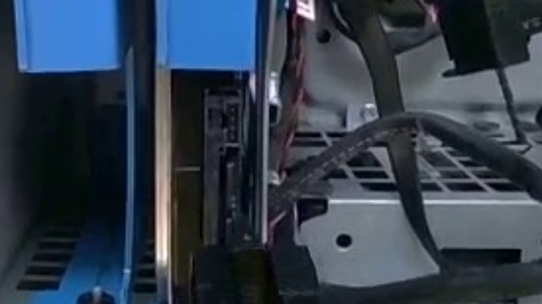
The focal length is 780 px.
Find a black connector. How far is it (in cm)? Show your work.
Pixel: (480, 14)
Opposite edges: (442, 29), (519, 14)
Apparent span = √((519 − 442)² + (29 − 14)²) = 78 px
Actual span ≈ 1.1 cm
Depth = focal length × actual span / apparent span = 780 × 1.1 / 78 = 11.0 cm
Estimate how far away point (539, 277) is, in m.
0.222
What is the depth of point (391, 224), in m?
0.228
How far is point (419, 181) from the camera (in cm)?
22.0
